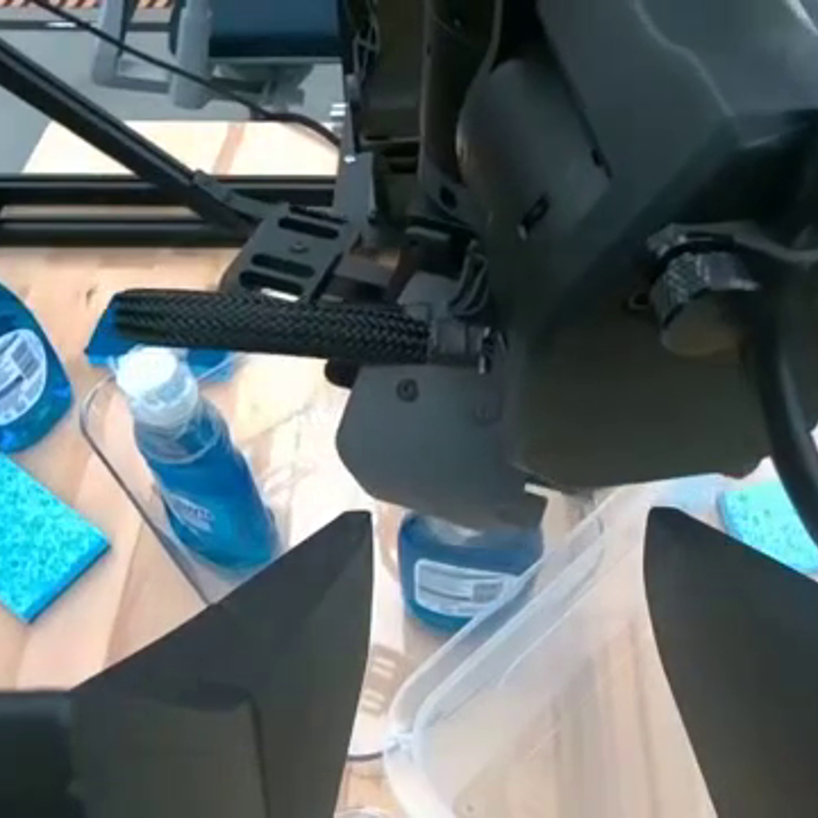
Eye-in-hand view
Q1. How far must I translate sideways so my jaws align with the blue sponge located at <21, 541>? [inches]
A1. left by 10.5 in

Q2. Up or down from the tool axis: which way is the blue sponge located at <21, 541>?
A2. down

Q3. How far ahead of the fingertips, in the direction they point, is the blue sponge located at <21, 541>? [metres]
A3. 0.293 m

